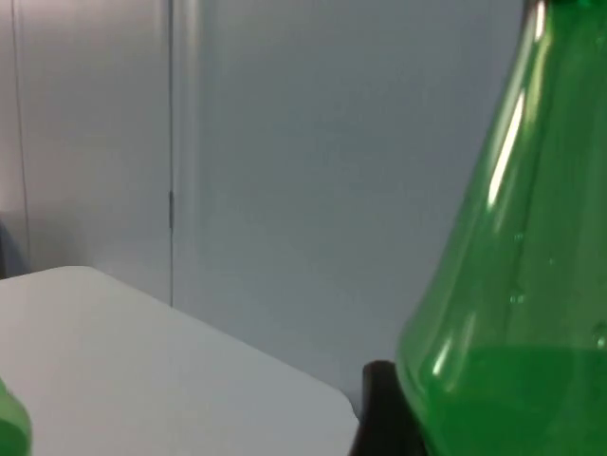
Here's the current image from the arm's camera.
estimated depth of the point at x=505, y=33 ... 37.5 cm
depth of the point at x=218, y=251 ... 61.4 cm
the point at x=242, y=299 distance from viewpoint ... 60.2 cm
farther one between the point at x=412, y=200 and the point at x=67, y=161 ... the point at x=67, y=161
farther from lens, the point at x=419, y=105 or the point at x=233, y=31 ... the point at x=233, y=31
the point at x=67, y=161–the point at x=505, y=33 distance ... 62.4 cm
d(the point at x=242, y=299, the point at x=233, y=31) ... 26.2 cm
